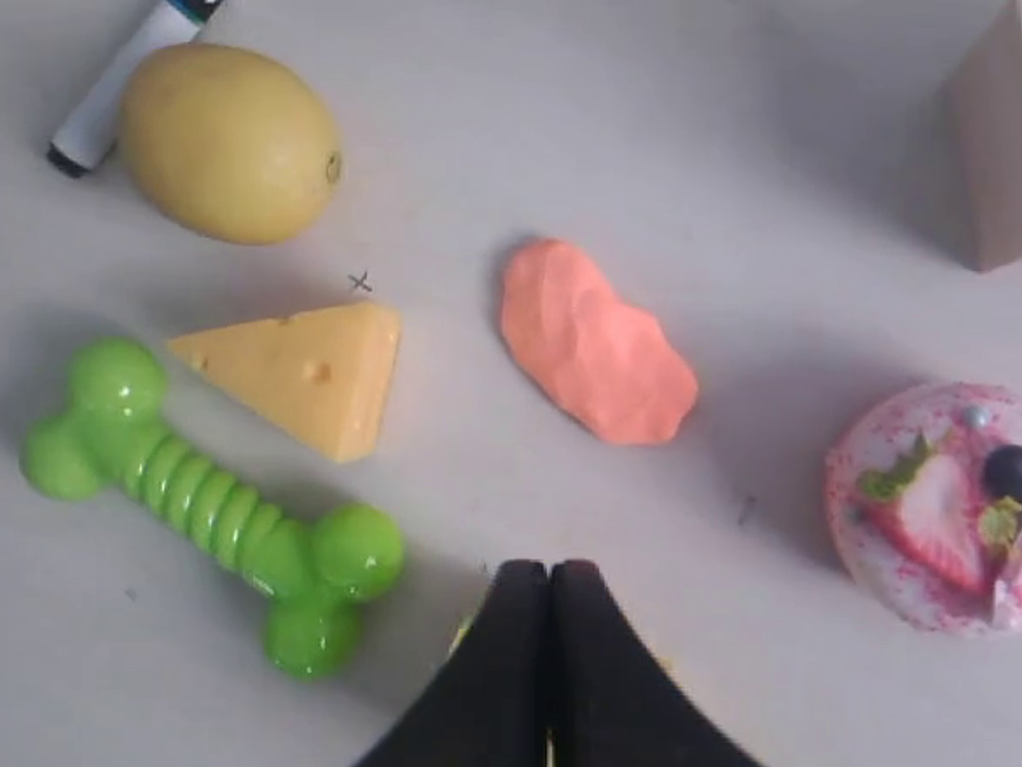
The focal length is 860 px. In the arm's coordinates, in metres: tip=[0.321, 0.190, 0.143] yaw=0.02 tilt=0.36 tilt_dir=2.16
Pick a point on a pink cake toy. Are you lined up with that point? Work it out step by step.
Pink cake toy: pixel (965, 498)
Where the gripper would land: (636, 462)
Error right in the picture ~ 0.085 m
Error up in the picture ~ 0.002 m
Picture right, in the arm's axes = (cos(yaw), sin(yaw)) = (cos(0.02), sin(0.02)) = (1.000, 0.020)
Picture up, in the arm's axes = (-sin(yaw), cos(yaw)) = (-0.020, 1.000)
Move = error right * picture right + error up * picture up = 0.085 * (1.000, 0.020) + 0.002 * (-0.020, 1.000) = (0.085, 0.004) m
Goal = tip + move = (0.321, 0.190) + (0.085, 0.004) = (0.406, 0.194) m
Distance to move = sqrt(0.085**2 + 0.004**2) = 0.085 m
Lined up (within 0.02 m)? 0.085 >= 0.02, so no
